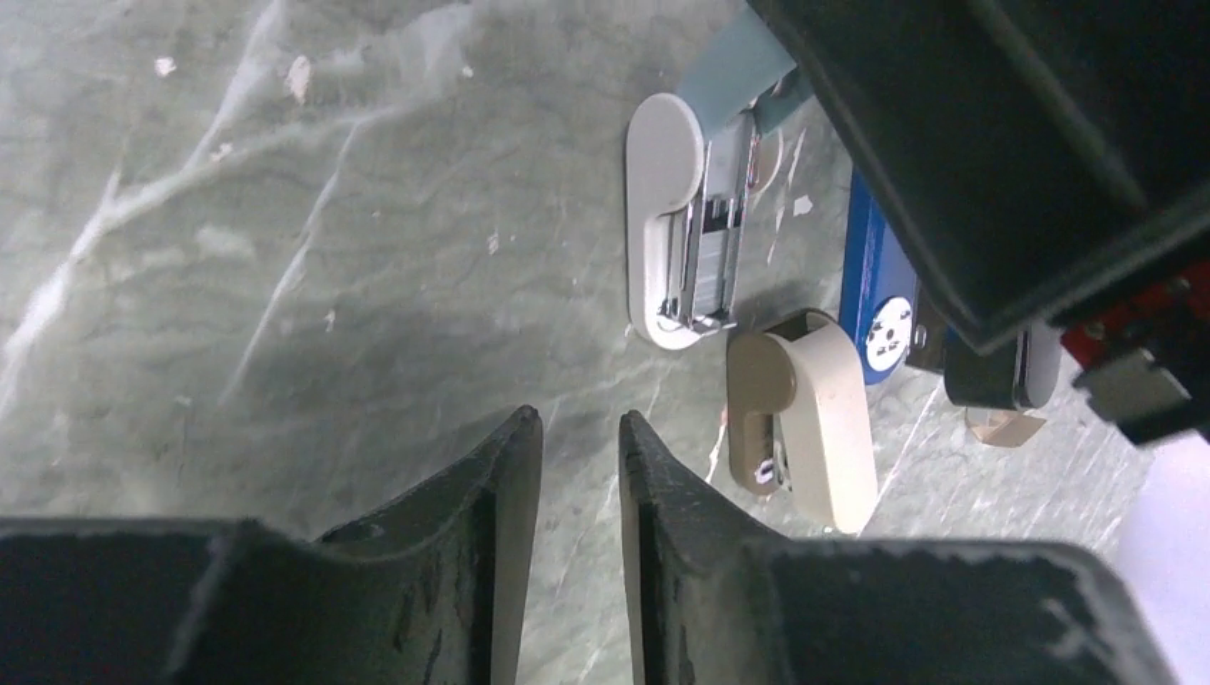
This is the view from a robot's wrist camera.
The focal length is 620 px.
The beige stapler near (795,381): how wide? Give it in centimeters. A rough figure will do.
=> ~4 cm
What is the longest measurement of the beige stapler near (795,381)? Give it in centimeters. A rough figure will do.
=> ~6 cm
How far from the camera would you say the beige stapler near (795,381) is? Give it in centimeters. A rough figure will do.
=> ~18 cm
